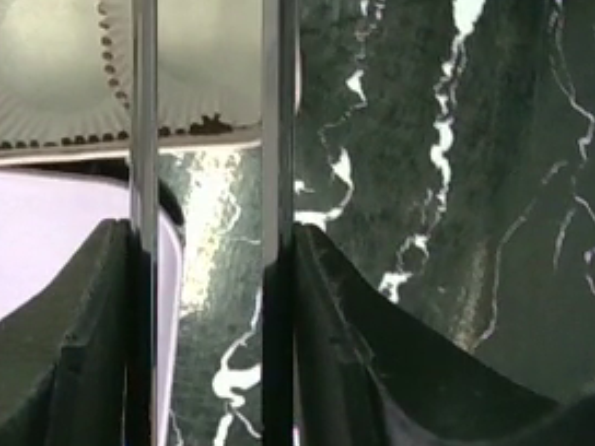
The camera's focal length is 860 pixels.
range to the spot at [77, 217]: 0.334 meters
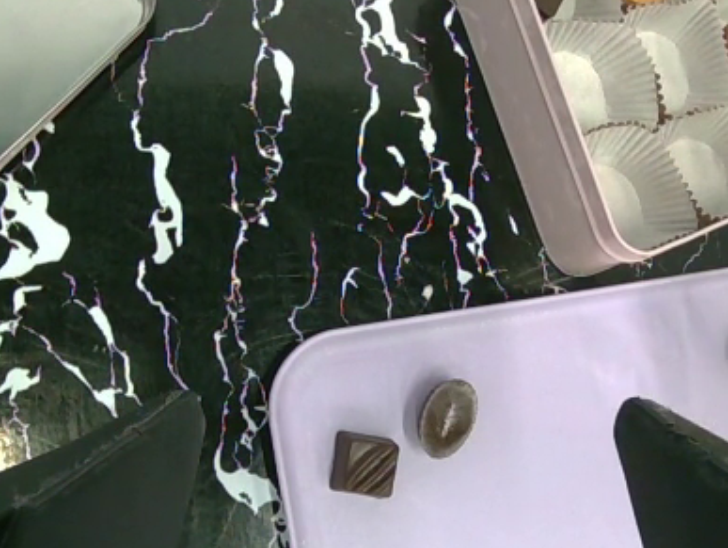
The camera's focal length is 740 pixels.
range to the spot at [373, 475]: 0.320 meters
